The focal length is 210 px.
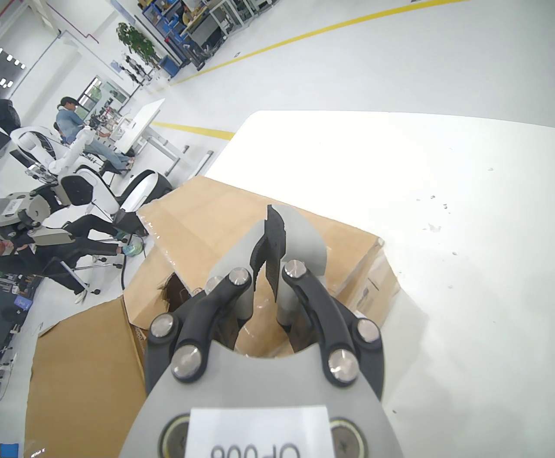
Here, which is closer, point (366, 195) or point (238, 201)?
point (238, 201)

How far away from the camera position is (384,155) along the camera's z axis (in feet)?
1.14

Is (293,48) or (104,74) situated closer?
(293,48)

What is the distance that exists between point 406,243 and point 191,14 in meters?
5.87

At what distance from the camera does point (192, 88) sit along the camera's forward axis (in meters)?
3.89

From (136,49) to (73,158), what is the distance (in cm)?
483.2

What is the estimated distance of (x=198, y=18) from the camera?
3826 millimetres

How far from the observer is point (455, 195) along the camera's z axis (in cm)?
26.1

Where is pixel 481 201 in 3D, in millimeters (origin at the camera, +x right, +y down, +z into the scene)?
(269, -25, 241)

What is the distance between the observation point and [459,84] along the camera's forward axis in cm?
96.9

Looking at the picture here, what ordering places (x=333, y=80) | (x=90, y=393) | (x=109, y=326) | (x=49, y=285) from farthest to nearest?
1. (x=49, y=285)
2. (x=333, y=80)
3. (x=109, y=326)
4. (x=90, y=393)

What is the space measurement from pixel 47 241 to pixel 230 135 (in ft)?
6.87

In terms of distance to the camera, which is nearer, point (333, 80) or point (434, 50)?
point (434, 50)

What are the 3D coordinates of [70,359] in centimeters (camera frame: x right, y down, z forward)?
(-23.7, 16.6, 23.0)

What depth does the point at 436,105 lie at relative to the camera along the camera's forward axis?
39.32 inches

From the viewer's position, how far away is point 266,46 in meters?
2.77

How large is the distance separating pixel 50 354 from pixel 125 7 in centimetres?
627.9

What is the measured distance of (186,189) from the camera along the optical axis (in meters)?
0.31

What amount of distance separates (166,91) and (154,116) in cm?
416.0

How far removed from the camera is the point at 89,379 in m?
0.21

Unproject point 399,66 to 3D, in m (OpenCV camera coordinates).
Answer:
(0.851, -1.002, 1.258)

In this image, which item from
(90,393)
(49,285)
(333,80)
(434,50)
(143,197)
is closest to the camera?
(90,393)

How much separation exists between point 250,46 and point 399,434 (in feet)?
13.84
